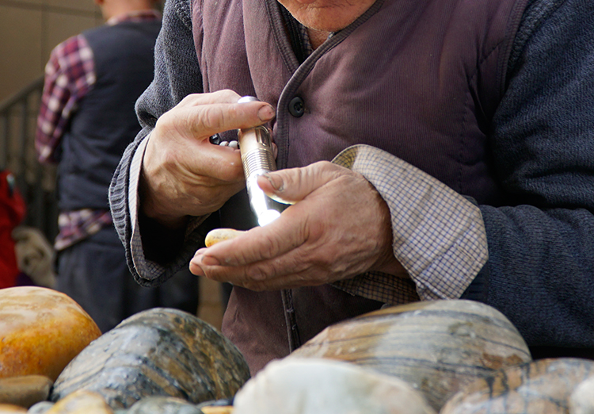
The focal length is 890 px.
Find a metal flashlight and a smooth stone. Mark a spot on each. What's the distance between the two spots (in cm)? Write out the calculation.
Metal flashlight: at (257, 167), depth ~ 77.6 cm
Smooth stone: at (425, 345), depth ~ 62.2 cm
Offset across the image ~ 18.1 cm
Depth offset = 77.6 - 62.2 = 15.4 cm
Total distance = sqrt(offset across the image**2 + depth offset**2) = sqrt(18.1**2 + 15.4**2) = 23.8 cm
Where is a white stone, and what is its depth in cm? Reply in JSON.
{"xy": [325, 391], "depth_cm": 51.6}
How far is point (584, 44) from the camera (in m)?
0.81
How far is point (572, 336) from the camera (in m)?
0.79
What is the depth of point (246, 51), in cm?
92.4
